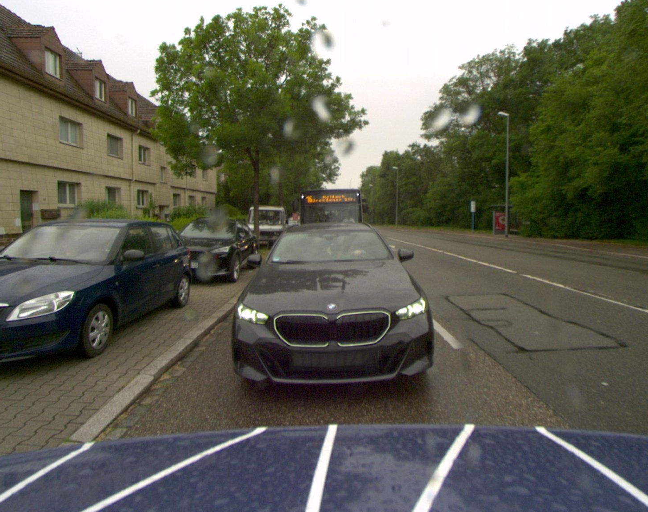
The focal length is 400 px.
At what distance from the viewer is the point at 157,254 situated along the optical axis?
6498mm

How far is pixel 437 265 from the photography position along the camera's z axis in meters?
13.3

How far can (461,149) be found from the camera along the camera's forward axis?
45.1m

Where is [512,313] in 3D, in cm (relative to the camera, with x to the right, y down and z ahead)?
(322, 94, 689)

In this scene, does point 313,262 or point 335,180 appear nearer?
point 313,262

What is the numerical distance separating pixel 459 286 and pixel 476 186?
4748 cm

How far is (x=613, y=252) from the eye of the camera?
18.9 m

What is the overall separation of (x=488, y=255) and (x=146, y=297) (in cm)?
1424

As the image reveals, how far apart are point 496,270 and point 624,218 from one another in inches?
702

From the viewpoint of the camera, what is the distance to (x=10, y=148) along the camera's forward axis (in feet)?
44.9

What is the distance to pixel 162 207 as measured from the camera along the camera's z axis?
28.0 meters

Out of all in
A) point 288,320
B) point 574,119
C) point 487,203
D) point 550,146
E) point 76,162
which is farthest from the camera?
point 487,203

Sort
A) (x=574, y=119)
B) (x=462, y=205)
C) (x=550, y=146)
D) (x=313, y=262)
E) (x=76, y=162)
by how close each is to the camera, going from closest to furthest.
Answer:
1. (x=313, y=262)
2. (x=76, y=162)
3. (x=574, y=119)
4. (x=550, y=146)
5. (x=462, y=205)

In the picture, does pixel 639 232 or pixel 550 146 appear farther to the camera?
pixel 550 146

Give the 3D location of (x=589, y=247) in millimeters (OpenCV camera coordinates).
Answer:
(14713, -522, 22004)

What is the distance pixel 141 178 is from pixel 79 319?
71.9 feet

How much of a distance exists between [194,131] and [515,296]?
1114 cm

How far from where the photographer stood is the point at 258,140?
1281cm

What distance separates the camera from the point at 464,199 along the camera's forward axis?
154 ft

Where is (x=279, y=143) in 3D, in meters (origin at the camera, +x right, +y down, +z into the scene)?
(-1.62, -4.21, 14.78)

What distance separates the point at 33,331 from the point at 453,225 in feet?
181

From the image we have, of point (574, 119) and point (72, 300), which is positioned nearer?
point (72, 300)

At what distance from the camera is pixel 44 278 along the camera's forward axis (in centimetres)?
448
